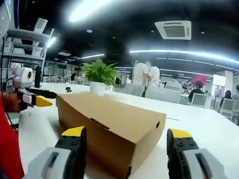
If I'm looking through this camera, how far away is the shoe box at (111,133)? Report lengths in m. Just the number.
0.112

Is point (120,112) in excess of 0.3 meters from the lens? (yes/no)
no

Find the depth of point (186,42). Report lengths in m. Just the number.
2.313

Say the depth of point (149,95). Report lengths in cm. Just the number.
117.0

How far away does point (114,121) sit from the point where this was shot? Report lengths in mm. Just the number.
147

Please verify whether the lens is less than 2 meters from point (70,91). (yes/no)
yes

